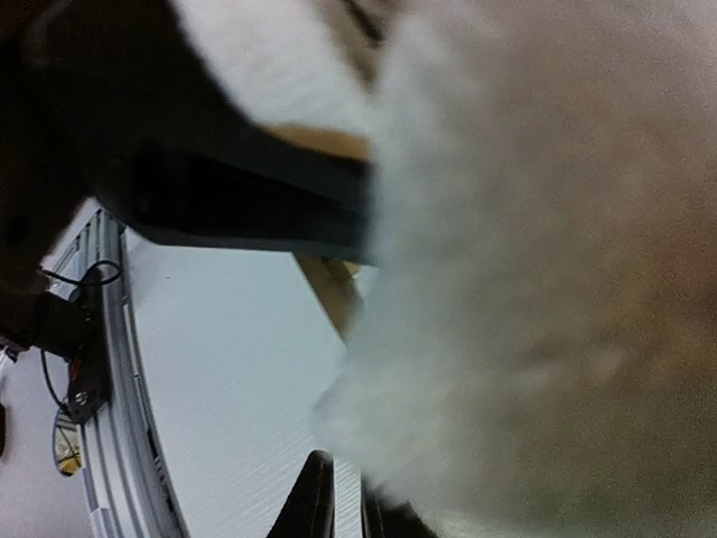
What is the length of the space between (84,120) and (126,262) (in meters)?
0.45

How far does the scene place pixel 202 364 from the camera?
284 millimetres

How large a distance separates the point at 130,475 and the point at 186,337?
132mm

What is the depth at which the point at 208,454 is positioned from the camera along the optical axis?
0.24 metres

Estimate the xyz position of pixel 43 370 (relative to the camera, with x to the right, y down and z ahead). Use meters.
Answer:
(-0.426, 0.139, 0.403)

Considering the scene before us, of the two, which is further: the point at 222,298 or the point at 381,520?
the point at 222,298

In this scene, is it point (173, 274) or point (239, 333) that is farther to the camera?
point (173, 274)

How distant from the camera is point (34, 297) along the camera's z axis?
29.1 centimetres

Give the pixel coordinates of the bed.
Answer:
[333,290]

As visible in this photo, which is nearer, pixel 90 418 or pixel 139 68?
pixel 139 68

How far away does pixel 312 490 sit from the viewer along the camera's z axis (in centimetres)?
7.3

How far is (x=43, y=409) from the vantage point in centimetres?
36.7

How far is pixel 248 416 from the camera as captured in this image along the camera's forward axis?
24.4 centimetres

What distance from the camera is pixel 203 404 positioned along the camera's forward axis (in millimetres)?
266

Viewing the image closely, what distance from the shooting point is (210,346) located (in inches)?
11.36

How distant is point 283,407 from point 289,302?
75 millimetres

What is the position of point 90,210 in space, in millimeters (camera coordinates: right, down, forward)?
(-416, -95, 515)

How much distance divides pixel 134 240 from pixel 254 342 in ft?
0.91
